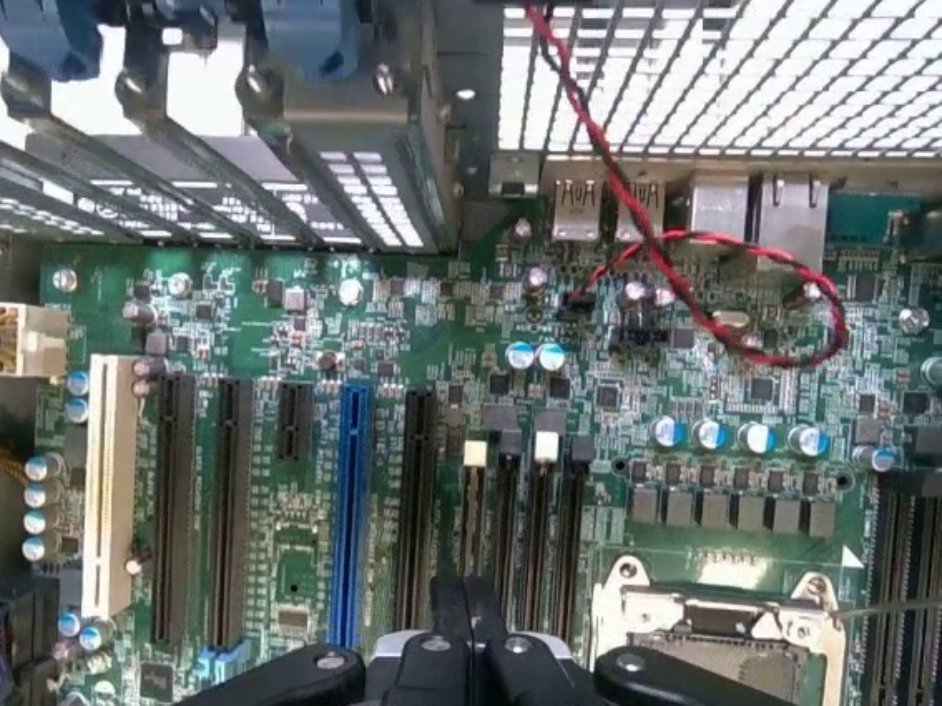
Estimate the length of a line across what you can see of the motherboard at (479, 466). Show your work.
Physical span ≈ 27.2 cm
Endpoints: (59, 476), (906, 457)
Apparent span = √((906 − 59)² + (476 − 457)²) = 847 px
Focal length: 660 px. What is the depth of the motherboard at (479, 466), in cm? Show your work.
Distance = focal length × physical span ÷ apparent span = 660 × 27.2 ÷ 847 = 21.2 cm
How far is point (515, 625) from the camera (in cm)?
20.5
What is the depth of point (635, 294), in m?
0.190
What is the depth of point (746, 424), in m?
0.196
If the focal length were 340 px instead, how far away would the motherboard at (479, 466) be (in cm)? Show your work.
Distance = focal length × physical span ÷ apparent span = 340 × 27.2 ÷ 847 = 10.9 cm
